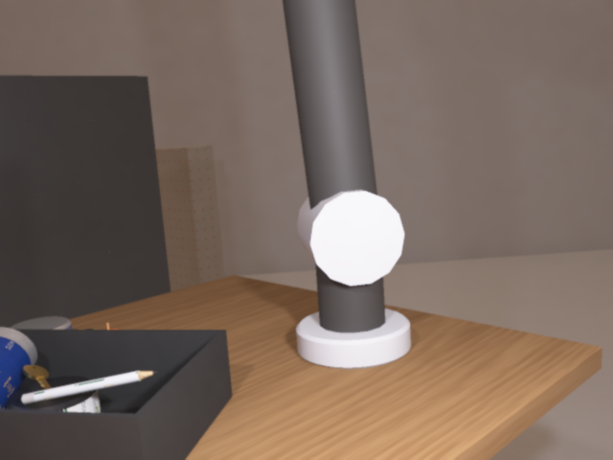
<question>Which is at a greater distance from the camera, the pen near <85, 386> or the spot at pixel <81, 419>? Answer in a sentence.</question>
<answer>Between the pen near <85, 386> and the spot at pixel <81, 419>, the one lying at greater depth is the pen near <85, 386>.</answer>
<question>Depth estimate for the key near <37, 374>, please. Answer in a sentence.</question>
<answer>Measured from the camera, the key near <37, 374> is 25.2 in away.</answer>
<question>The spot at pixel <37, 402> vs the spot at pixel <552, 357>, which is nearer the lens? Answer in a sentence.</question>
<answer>In the comparison between the spot at pixel <37, 402> and the spot at pixel <552, 357>, the closer to the camera is the spot at pixel <37, 402>.</answer>
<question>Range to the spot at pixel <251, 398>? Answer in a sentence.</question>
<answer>The camera is separated from the spot at pixel <251, 398> by 26.4 in.</answer>
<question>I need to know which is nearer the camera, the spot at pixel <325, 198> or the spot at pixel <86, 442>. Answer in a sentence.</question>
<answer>In this photo, of the spot at pixel <325, 198> and the spot at pixel <86, 442>, the one closer to the camera is the spot at pixel <86, 442>.</answer>
